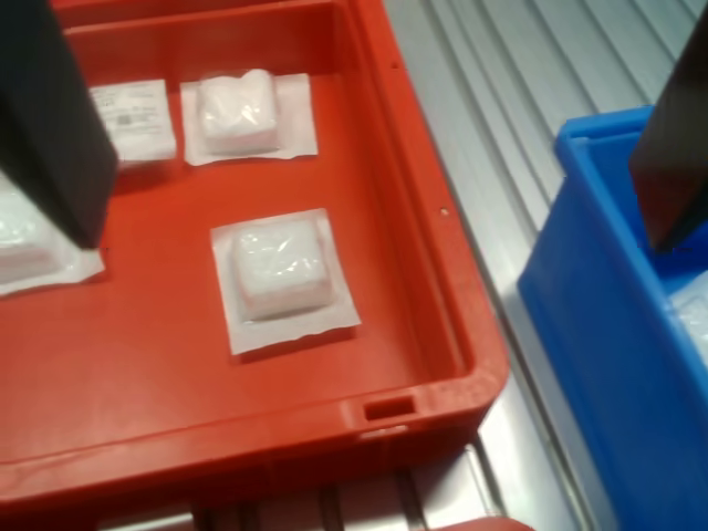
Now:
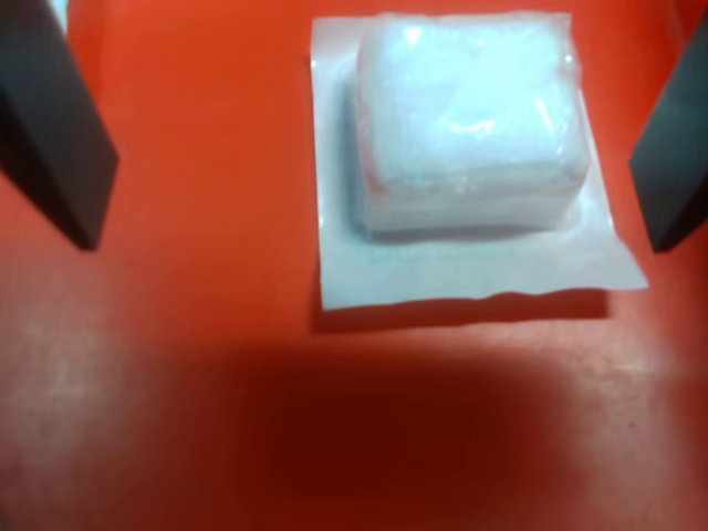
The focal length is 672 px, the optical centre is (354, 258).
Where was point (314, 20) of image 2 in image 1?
[211, 229]
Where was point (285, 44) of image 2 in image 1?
[199, 239]
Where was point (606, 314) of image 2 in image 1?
[351, 338]
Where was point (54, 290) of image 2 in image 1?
[114, 367]
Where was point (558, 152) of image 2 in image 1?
[314, 276]
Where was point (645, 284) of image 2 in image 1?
[360, 322]
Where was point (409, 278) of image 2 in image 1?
[267, 335]
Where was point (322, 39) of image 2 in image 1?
[216, 237]
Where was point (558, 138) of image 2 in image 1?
[313, 271]
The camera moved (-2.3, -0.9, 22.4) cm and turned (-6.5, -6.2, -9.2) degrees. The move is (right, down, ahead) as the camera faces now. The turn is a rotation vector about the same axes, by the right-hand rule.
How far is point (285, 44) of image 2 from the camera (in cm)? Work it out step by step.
Match in image 1: (199, 239)
Lens distortion: small
Corrected for the turn = (199, 239) rotated by (6.5, 6.2, 9.2) degrees = (283, 145)
Disparity in y = 145 − 44 = 101 px
Pixels from centre = 145 − 258 = -113 px
Depth = (focal length × move down − pixels from centre × move ahead) ÷ disparity = (672 × (-0.9) − (-113) × 22.4) ÷ 101 = (-604.8 − (-2531.2)) ÷ 101 = 1926.4 ÷ 101 = 19.1 cm
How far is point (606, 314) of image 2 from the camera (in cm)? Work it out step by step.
Match in image 1: (351, 338)
Lens distortion: small
Corrected for the turn = (351, 338) rotated by (6.5, 6.2, 9.2) degrees = (417, 266)
Disparity in x = 417 − 606 = -189 px
Pixels from centre = 417 − 354 = 63 px
Depth = (focal length × move right − pixels from centre × move ahead) ÷ disparity = (672 × (-2.3) − 63 × 22.4) ÷ (-189) = (-1545.6 − 1411.2) ÷ (-189) = -2956.8 ÷ (-189) = 15.6 cm
